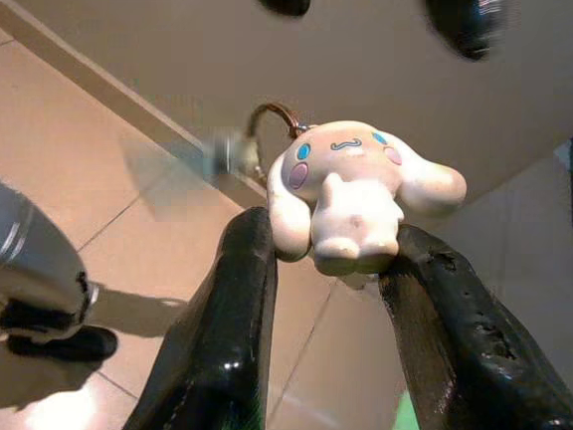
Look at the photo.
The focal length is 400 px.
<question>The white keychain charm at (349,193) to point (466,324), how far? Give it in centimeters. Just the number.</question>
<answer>3.6</answer>
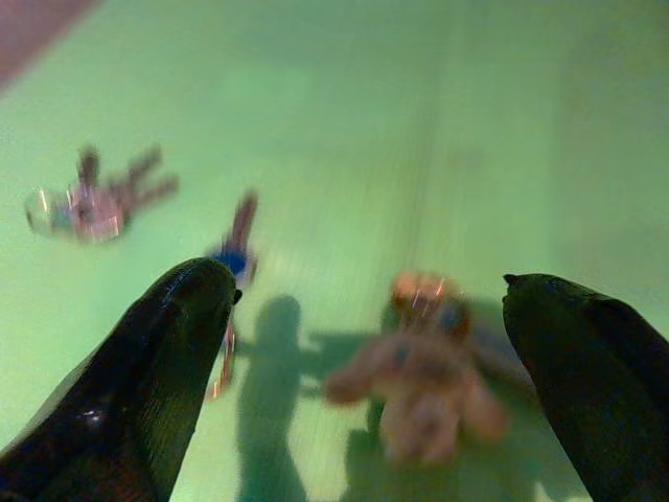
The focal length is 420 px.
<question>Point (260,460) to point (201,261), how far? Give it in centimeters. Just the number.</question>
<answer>6.5</answer>
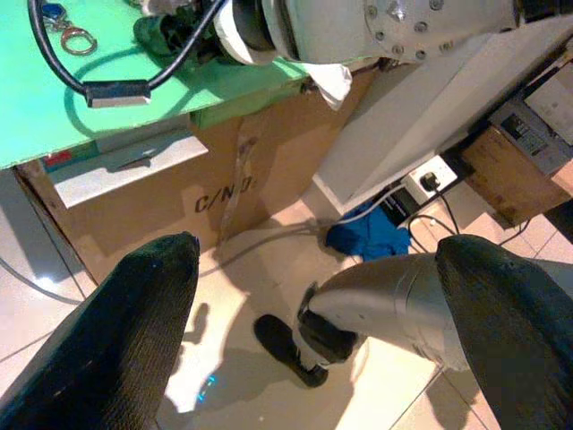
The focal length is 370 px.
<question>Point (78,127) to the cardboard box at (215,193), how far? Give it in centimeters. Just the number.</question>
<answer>35.9</answer>
